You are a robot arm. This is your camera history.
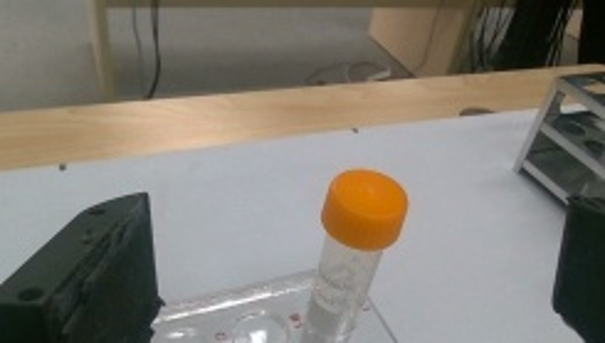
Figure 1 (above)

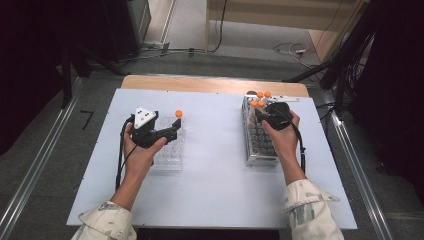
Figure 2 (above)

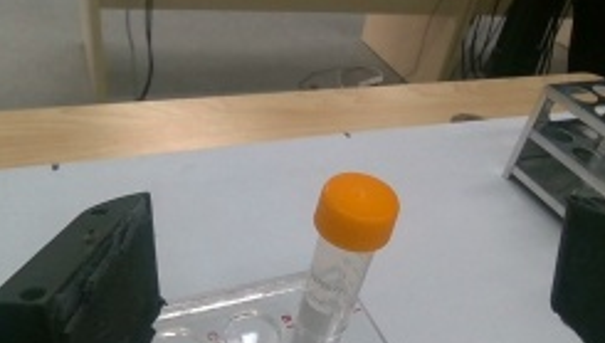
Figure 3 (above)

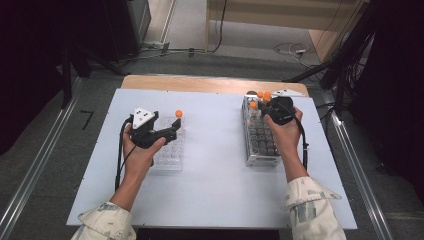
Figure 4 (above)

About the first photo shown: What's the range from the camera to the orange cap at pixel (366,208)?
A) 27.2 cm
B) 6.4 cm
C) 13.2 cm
C)
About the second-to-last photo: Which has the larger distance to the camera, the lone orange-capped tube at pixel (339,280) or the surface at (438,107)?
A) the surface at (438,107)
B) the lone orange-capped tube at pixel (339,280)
A)
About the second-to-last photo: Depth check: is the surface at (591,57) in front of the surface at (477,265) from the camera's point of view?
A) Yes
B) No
B)
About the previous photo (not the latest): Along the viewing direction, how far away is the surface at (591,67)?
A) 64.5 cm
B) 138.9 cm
B)
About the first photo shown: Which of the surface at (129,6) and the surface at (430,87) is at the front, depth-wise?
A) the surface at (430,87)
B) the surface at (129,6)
A)
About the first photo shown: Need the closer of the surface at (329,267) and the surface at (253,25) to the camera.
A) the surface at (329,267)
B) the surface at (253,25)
A)
